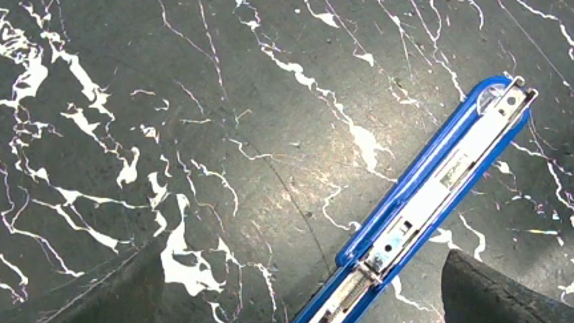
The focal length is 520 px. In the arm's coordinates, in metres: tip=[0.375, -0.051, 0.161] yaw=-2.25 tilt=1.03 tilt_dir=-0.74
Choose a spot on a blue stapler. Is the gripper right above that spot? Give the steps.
Blue stapler: at (493, 113)
Where the gripper would land: (276, 270)
Error right in the image ~ 0.117 m
Error up in the image ~ 0.086 m
Image right, in the arm's axes = (cos(yaw), sin(yaw)) = (cos(-2.25), sin(-2.25)) = (-0.628, -0.778)
Image up, in the arm's axes = (-sin(yaw), cos(yaw)) = (0.778, -0.628)
Move = error right * image right + error up * image up = 0.117 * (-0.628, -0.778) + 0.086 * (0.778, -0.628) = (-0.007, -0.145) m
Target = tip + move = (0.375, -0.051) + (-0.007, -0.145) = (0.368, -0.196) m
Length of the move = sqrt((-0.007)**2 + (-0.145)**2) = 0.145 m
Lined up (within 0.02 m)? 0.145 >= 0.02, so no
